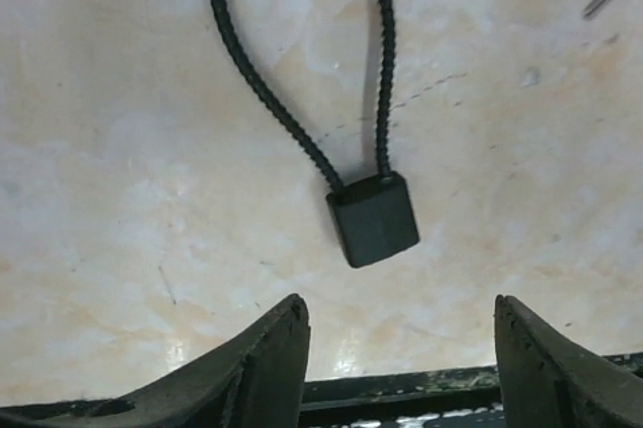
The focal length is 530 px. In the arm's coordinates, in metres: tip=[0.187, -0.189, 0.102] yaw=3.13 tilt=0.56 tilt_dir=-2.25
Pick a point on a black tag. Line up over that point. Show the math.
Black tag: at (373, 211)
Spot straight below the gripper: (338, 218)
Gap right in the picture ≈ 0.014 m
Gap up in the picture ≈ 0.001 m
Picture right, in the arm's axes = (cos(yaw), sin(yaw)) = (cos(3.13), sin(3.13)) = (-1.000, 0.012)
Picture up, in the arm's axes = (-sin(yaw), cos(yaw)) = (-0.012, -1.000)
Move = gap right * picture right + gap up * picture up = 0.014 * (-1.000, 0.012) + 0.001 * (-0.012, -1.000) = (-0.014, -0.001) m
Target = tip + move = (0.187, -0.189) + (-0.014, -0.001) = (0.173, -0.190) m
Length of the move = sqrt((-0.014)^2 + (-0.001)^2) = 0.014 m
Lined up before moving (within 0.02 m)? 0.014 < 0.02, so yes
